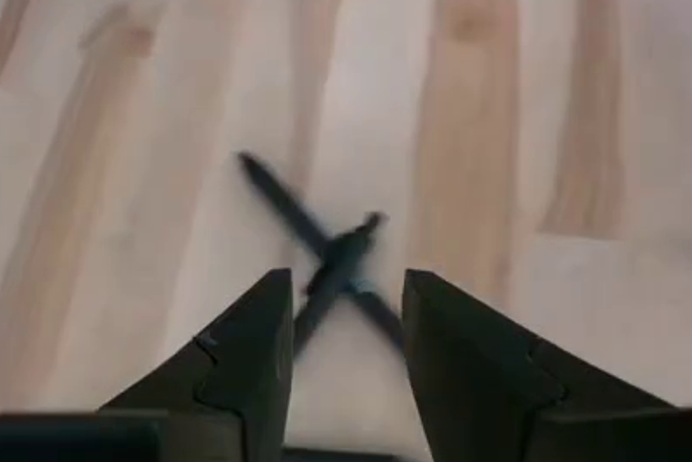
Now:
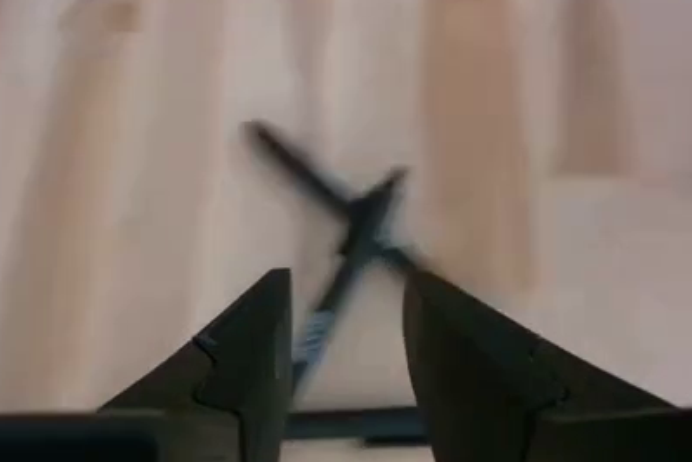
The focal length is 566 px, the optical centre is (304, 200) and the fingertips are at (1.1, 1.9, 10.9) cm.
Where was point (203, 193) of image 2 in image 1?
[190, 219]
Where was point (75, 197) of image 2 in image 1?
[73, 211]
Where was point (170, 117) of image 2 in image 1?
[169, 142]
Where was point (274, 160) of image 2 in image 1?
[261, 193]
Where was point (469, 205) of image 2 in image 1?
[445, 256]
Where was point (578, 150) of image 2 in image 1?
[567, 207]
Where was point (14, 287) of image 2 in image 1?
[9, 295]
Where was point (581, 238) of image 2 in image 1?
[559, 300]
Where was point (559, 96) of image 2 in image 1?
[554, 150]
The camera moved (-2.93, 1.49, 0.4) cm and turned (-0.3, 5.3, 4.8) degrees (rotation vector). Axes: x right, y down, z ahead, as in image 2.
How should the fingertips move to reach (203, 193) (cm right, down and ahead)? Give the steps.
In image 1: (190, 219)
Lens distortion: small
With the camera's turn undone = (190, 219) rotated by (0.3, -5.3, -4.8) degrees = (136, 228)
Disparity in x = 136 − 203 = -67 px
Pixels from centre = 136 − 304 = -168 px
Depth = (focal length × move right − pixels from centre × move ahead) / disparity = (566 × (-2.93) − (-168) × 0.4) / (-67) = (-1658.38 − (-67.2)) / (-67) = -1591.18 / (-67) = 23.7 cm
Right of the camera = (x − centre x) × depth / focal length = (203 − 304) × 23.7 / 566 = -4.2 cm
Down from the camera = (y − centre y) × depth / focal length = (193 − 200) × 23.7 / 566 = -0.3 cm
Offset = (right, down, depth) − fingertips = (-4.2, -0.3, 23.7) − (1.1, 1.9, 10.9) = (-5.3, -2.2, 12.8) cm
Is that point where the fingertips would close? no
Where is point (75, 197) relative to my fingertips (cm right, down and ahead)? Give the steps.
In image 1: (73, 211)
Lens distortion: small
With the camera's turn undone = (73, 211) rotated by (0.3, -5.3, -4.8) degrees = (11, 231)
Disparity in x = 11 − 75 = -64 px
Pixels from centre = 11 − 304 = -293 px
Depth = (focal length × move right − pixels from centre × move ahead) / disparity = (566 × (-2.93) − (-293) × 0.4) / (-64) = (-1658.38 − (-117.2)) / (-64) = -1541.18 / (-64) = 24.1 cm
Right of the camera = (x − centre x) × depth / focal length = (75 − 304) × 24.1 / 566 = -9.8 cm
Down from the camera = (y − centre y) × depth / focal length = (197 − 200) × 24.1 / 566 = -0.1 cm
Offset = (right, down, depth) − fingertips = (-9.8, -0.1, 24.1) − (1.1, 1.9, 10.9) = (-10.9, -2.0, 13.2) cm
Is that point where the fingertips would close? no
